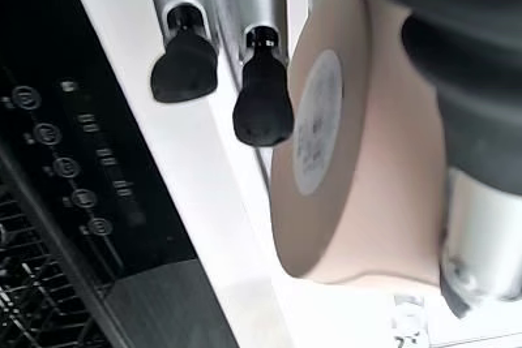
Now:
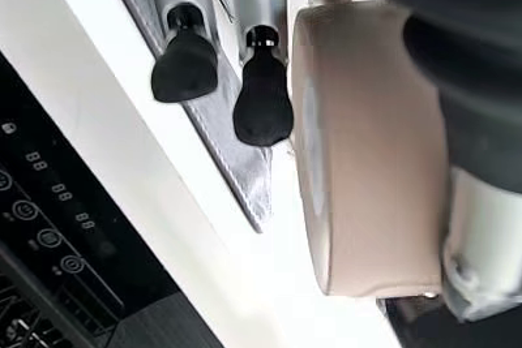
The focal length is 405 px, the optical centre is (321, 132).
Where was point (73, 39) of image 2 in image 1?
hidden
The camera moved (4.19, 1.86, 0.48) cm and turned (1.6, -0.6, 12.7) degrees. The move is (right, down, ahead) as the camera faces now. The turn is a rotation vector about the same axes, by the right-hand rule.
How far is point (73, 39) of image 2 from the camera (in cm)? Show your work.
Match in image 1: hidden, so can't triangulate
Estimated depth ≈ 19.6 cm
